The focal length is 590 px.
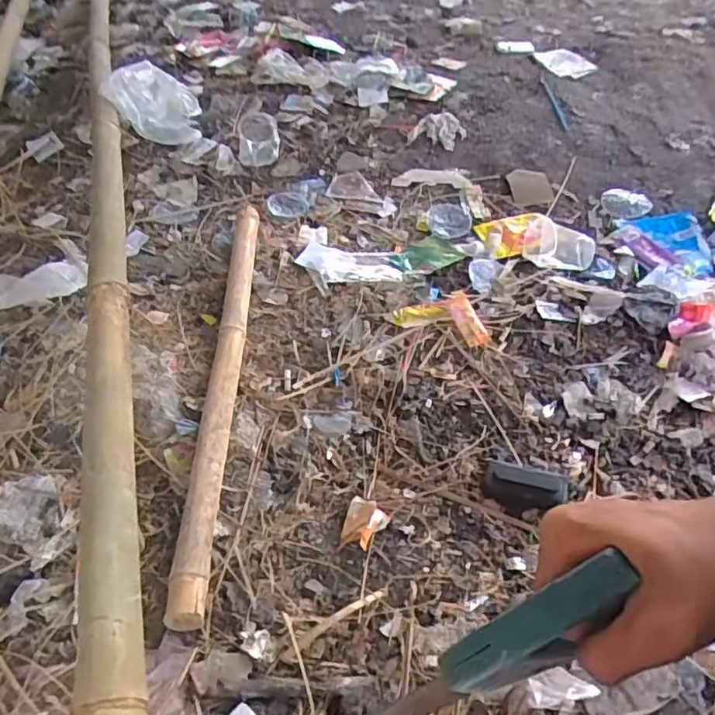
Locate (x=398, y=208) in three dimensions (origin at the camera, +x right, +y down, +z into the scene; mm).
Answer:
(83, -295, 1172)

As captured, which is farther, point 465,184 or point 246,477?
point 465,184

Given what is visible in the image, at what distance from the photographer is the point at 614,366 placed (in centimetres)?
88.9

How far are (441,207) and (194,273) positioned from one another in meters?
0.49

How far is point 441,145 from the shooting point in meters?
1.28

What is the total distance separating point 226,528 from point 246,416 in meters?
0.17

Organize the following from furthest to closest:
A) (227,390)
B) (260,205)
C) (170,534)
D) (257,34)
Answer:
1. (257,34)
2. (260,205)
3. (227,390)
4. (170,534)

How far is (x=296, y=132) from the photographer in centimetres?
132.6

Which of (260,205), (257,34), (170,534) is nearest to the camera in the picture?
(170,534)

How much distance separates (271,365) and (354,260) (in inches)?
11.22

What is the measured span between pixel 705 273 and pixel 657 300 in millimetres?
144

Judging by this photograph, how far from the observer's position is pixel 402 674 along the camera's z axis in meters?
0.61

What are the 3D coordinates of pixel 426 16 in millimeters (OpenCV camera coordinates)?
(195, -969, 1675)

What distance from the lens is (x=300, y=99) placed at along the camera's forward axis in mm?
1400

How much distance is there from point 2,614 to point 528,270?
899mm

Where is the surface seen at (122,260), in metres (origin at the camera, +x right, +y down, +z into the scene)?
(-0.367, -0.151, 0.920)

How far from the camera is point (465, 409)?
0.85 metres

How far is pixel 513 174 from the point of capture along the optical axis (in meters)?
1.16

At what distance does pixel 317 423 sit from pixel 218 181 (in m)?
0.66

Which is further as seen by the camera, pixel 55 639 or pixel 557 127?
pixel 557 127

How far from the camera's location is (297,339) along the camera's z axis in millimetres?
947

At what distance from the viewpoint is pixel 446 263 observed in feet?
3.45

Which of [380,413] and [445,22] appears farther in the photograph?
[445,22]
